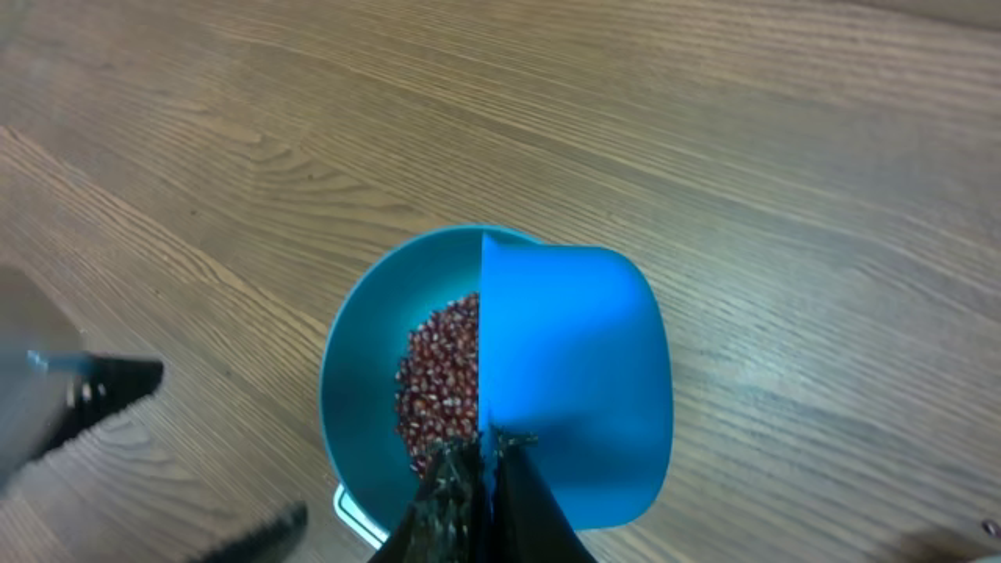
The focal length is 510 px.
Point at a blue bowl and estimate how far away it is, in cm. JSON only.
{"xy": [426, 274], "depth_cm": 31.0}
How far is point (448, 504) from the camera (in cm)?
6.6
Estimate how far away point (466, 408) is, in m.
0.298
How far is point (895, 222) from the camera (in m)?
0.303
